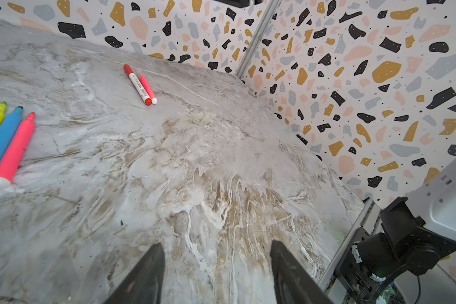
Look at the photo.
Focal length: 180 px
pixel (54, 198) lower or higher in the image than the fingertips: higher
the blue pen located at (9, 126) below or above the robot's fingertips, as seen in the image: above
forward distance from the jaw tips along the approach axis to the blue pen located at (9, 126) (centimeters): 17
